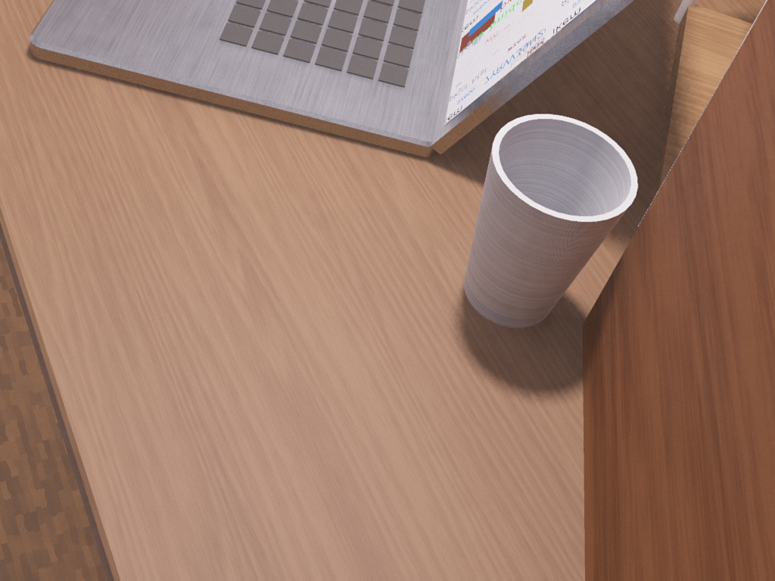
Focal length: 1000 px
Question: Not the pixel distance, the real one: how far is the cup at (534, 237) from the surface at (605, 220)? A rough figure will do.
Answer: ~3 centimeters

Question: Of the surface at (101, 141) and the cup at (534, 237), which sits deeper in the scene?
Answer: the surface at (101, 141)

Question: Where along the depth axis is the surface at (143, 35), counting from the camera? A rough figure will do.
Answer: ~57 centimeters

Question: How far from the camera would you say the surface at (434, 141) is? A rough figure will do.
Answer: ~56 centimeters

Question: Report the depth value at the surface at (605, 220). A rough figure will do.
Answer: ~43 centimeters

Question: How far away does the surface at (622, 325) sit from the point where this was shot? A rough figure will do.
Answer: ~45 centimeters

